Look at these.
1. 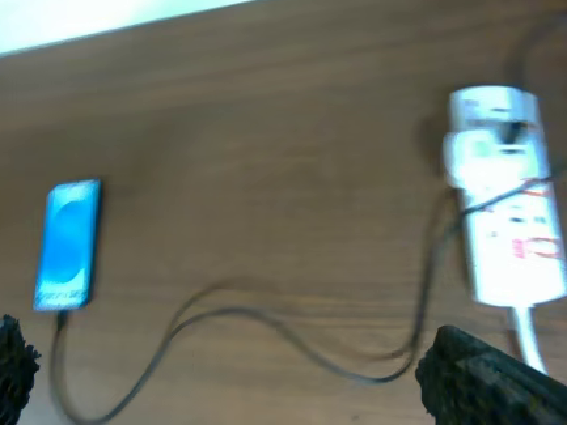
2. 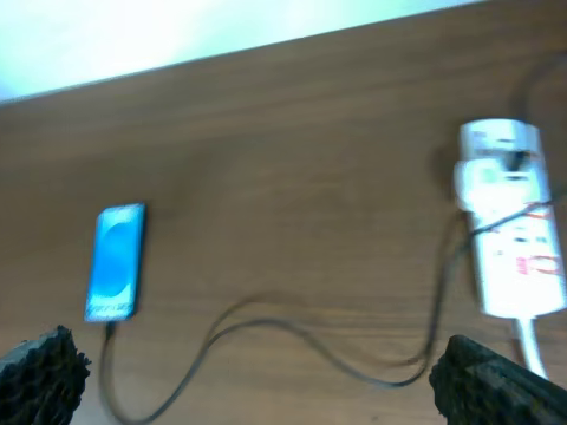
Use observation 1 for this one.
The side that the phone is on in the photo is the left.
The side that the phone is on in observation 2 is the left.
